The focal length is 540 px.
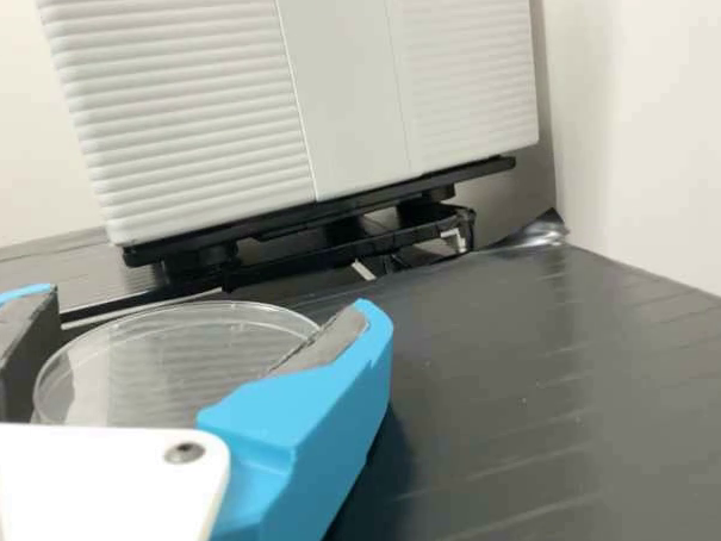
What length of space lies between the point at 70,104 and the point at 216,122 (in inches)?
2.97

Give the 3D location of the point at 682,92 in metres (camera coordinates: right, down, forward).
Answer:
(0.187, -0.103, 0.313)

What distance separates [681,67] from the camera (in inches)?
12.19

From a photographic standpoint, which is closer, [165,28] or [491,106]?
[165,28]

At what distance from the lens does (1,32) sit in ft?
2.596

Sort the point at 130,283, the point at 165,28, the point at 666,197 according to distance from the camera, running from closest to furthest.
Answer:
the point at 165,28
the point at 666,197
the point at 130,283

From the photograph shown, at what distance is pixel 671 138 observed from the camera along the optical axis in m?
0.329

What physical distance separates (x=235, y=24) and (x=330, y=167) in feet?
0.326

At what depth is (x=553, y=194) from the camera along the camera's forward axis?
432 mm

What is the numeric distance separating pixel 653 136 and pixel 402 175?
160 millimetres

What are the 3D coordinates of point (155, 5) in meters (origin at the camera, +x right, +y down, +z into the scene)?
(-0.110, -0.142, 0.286)

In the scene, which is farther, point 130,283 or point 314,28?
point 130,283

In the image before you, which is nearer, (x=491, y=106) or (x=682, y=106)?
(x=682, y=106)

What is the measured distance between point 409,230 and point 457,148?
2.82 inches

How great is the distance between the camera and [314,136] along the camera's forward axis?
0.338 meters

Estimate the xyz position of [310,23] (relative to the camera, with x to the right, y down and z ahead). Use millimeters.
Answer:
(-30, -147, 318)

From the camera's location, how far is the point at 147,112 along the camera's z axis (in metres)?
0.299

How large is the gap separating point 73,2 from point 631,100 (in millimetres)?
334

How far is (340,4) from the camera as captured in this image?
0.321 m

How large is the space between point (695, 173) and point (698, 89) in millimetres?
48

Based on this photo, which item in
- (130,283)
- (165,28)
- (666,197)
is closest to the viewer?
(165,28)

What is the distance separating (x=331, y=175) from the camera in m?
0.349

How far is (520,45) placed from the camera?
0.372 meters
